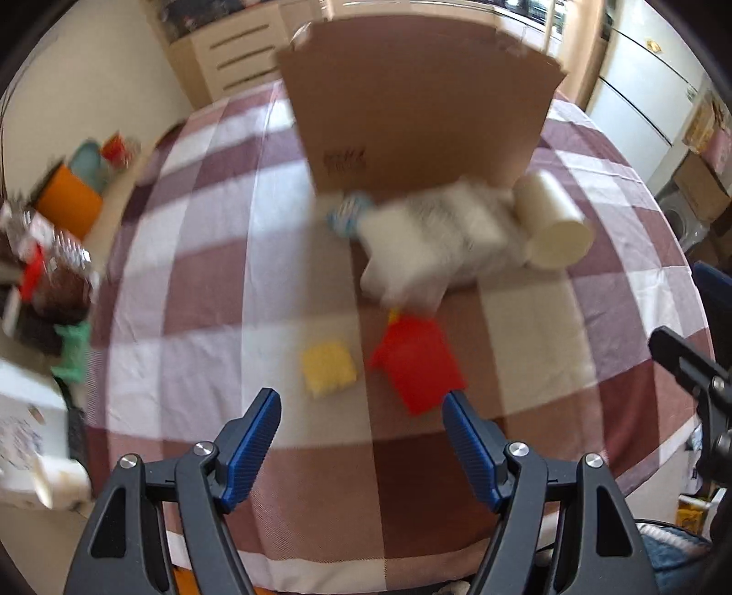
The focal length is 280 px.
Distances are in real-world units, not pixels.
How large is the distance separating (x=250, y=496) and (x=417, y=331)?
0.608ft

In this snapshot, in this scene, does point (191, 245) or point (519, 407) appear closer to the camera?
point (519, 407)

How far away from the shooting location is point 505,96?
15.5cm

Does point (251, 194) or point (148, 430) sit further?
point (251, 194)

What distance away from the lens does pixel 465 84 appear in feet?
0.494

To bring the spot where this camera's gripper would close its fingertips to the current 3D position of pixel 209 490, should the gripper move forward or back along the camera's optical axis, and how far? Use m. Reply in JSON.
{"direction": "back", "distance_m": 0.071}

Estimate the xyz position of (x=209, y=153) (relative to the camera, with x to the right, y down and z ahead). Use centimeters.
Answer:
(-23.5, -24.0, 33.6)

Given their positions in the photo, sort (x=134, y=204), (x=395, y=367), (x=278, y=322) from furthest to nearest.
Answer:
(x=134, y=204) → (x=278, y=322) → (x=395, y=367)

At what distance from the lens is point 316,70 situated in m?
0.146

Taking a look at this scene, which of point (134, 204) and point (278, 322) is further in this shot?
point (134, 204)

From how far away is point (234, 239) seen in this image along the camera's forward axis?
0.266 metres

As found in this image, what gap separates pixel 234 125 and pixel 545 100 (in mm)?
442

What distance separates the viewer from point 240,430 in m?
0.090

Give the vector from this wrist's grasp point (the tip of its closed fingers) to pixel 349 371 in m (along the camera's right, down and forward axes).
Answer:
(-0.009, 0.010, 0.067)

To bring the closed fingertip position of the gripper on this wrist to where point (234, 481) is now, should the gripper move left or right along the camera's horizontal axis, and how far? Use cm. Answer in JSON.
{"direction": "left", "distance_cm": 3.9}

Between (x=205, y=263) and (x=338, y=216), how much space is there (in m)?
0.149

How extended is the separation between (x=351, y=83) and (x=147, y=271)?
0.983ft

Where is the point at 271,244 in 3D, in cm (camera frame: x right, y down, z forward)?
(-8.9, -6.3, 25.9)

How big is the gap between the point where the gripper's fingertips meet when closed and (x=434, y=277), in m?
0.076

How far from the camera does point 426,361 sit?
16.6 cm

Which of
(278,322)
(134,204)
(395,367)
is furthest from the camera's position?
(134,204)

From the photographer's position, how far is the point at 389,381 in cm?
20.6

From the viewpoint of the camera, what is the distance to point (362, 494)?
176mm

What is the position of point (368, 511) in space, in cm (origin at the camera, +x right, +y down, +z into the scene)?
(0.5, 15.0, 17.0)

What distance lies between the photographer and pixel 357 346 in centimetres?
21.7

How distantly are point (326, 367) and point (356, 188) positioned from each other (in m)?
0.184

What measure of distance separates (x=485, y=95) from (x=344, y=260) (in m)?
0.191
